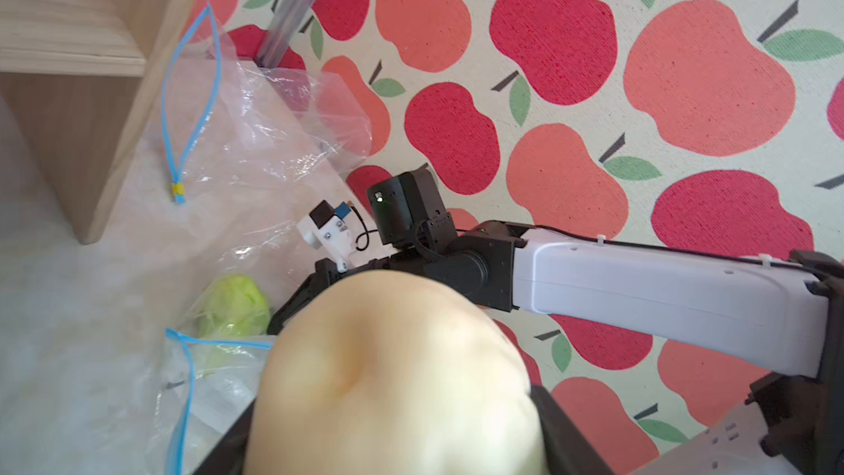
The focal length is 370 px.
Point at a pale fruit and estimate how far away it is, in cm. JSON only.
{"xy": [430, 445], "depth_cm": 6.3}
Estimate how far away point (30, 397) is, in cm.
27.2
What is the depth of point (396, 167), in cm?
69.3
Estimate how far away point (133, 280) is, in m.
0.358
